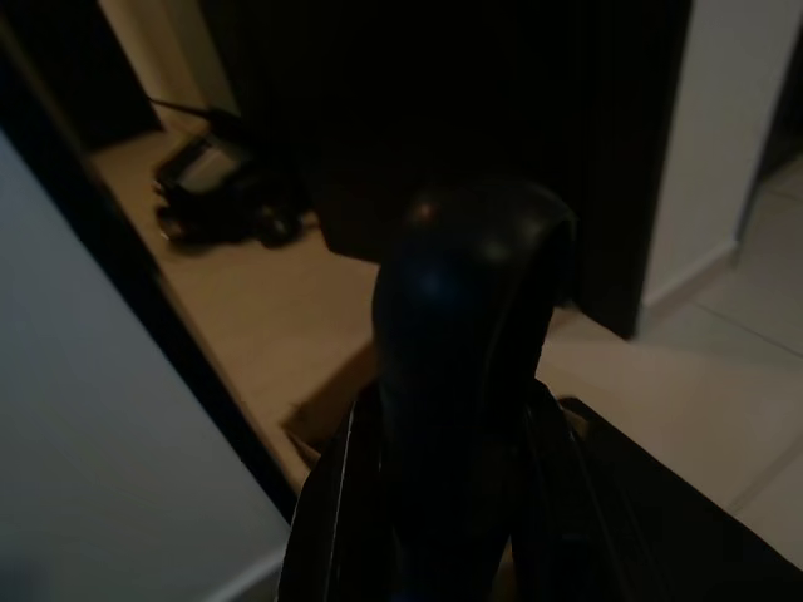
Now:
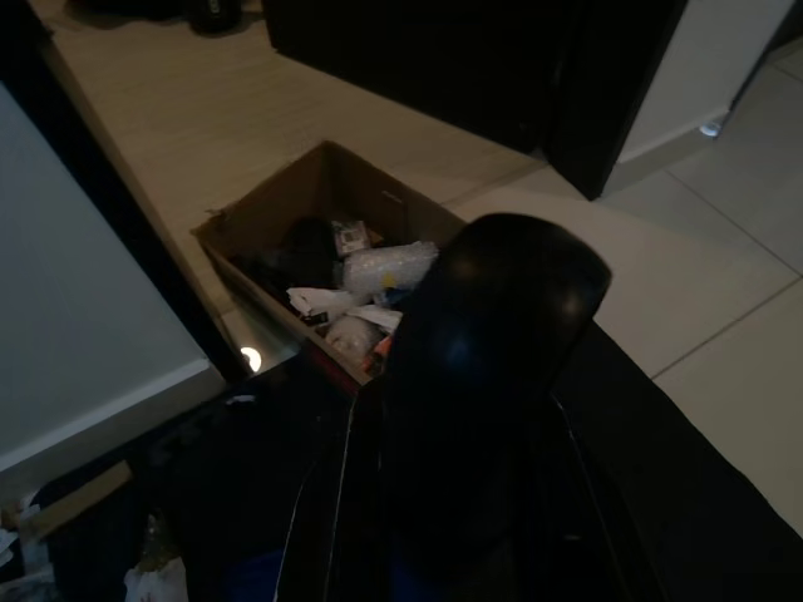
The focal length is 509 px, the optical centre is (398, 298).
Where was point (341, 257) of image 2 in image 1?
hidden
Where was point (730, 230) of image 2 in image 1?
[771, 349]
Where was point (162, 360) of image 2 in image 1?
[265, 549]
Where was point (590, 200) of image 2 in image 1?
[626, 339]
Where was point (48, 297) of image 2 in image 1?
[180, 507]
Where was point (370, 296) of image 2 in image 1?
hidden
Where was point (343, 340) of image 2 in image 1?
hidden
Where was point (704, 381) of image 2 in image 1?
[786, 511]
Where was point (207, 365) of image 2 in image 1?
hidden
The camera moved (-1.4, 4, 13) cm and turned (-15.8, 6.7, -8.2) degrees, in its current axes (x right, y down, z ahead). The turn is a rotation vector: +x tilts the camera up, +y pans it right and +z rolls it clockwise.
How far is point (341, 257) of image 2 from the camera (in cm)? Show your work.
Same point in image 1: hidden, so can't triangulate
Estimated depth ≈ 90.3 cm
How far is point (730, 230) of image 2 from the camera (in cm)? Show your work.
Same point in image 1: (771, 349)
Lens distortion: small
Without the rotation = (771, 349) rotated by (15.8, -6.7, 8.2) degrees = (685, 254)
Shift in x = 685 - 730 = -45 px
Pixels from centre = 685 - 398 = 287 px
Depth = (focal length * move right - pixels from centre * move ahead) / shift = (509 * (-1.4) - 287 * 13) / (-45) = (-712.6 - 3731) / (-45) = -4443.6 / (-45) = 98.7 cm
